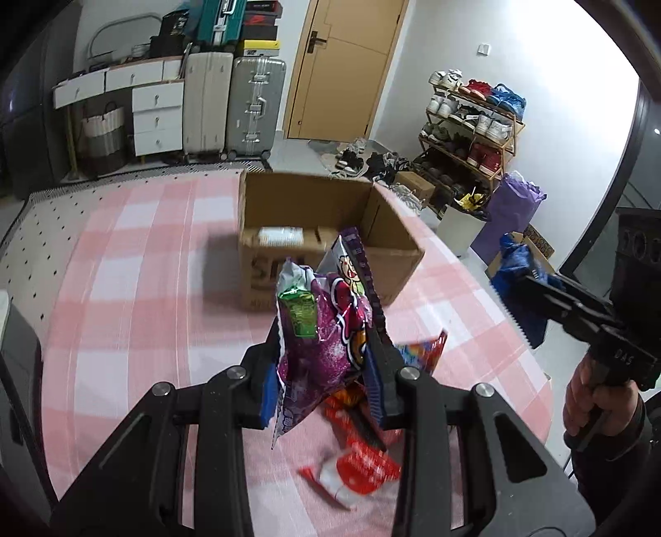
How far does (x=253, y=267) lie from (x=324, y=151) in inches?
104.16

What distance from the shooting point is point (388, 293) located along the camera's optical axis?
37.8 cm

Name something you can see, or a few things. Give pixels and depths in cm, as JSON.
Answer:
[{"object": "purple snack bag", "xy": [326, 330], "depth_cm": 10.7}, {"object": "table", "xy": [123, 289], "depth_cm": 29.8}, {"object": "open cardboard box", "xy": [322, 231], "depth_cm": 49.8}]

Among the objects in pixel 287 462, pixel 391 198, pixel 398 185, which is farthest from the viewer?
pixel 398 185

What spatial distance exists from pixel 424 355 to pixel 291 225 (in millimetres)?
339

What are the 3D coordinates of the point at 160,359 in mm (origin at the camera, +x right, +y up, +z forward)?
(-202, -122, 247)

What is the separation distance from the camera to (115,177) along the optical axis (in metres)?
1.433

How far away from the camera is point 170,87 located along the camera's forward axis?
4.198ft

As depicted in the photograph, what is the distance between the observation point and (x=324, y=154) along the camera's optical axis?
2564mm

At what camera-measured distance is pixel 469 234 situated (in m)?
1.477

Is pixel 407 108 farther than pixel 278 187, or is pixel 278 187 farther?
pixel 407 108

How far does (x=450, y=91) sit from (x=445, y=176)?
774mm

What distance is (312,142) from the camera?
284.4 cm

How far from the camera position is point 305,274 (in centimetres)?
11.6

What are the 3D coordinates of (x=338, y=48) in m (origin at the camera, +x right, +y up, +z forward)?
(0.144, 2.342, 2.102)

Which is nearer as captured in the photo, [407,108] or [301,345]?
[301,345]

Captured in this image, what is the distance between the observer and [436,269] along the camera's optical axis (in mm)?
515

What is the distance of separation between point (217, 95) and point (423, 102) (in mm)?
2141
